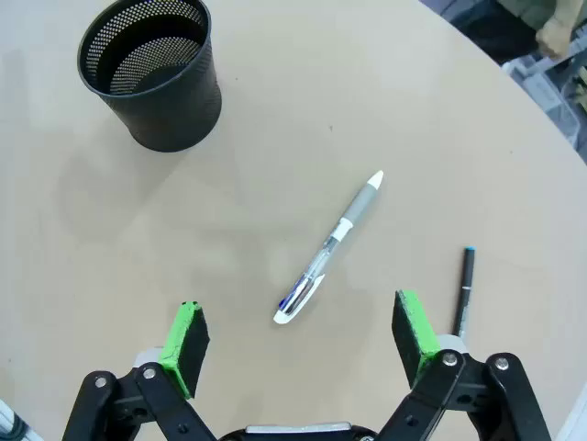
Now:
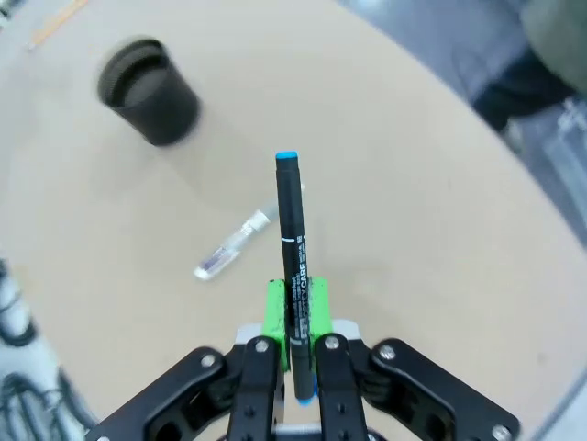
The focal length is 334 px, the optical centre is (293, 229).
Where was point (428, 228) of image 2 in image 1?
[503, 201]
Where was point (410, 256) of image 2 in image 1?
[495, 235]
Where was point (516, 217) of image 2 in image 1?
[560, 176]
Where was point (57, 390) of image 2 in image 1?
out of view
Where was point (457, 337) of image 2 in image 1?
[538, 303]
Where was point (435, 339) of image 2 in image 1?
[524, 311]
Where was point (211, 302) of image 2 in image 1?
[300, 349]
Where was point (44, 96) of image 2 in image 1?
out of view
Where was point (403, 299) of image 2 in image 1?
[496, 280]
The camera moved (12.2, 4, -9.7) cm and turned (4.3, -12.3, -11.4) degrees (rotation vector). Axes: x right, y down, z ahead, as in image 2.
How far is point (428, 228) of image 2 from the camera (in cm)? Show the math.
In image 1: (503, 201)
Lens distortion: too large to triangulate
Depth by eye: about 32.9 cm
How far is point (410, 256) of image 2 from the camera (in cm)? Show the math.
In image 1: (495, 235)
Lens distortion: too large to triangulate
Depth by eye: about 32.7 cm
